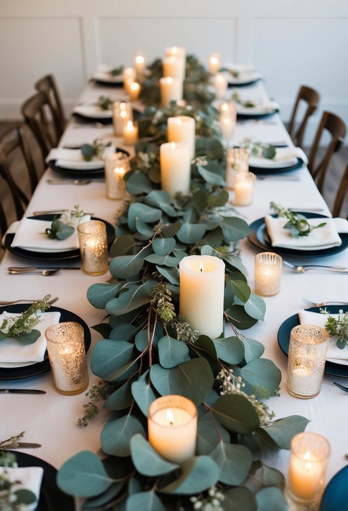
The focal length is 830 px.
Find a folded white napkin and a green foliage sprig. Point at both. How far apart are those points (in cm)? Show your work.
Folded white napkin: pixel (40, 239), depth ≈ 183.9 cm
Green foliage sprig: pixel (295, 221), depth ≈ 184.0 cm
Difference in the image plane ≈ 56.8 cm
Depth difference = 184.0 − 183.9 = 0.1 cm
Total distance = √(difference in the image plane² + depth difference²) = √(56.8² + 0.1²) = 56.8 cm
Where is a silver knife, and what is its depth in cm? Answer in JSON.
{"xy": [40, 268], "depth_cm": 177.4}
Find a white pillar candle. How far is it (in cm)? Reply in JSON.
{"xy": [202, 293], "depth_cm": 142.0}
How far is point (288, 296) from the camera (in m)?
1.667
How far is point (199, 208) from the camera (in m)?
1.838
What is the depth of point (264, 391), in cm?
136.4
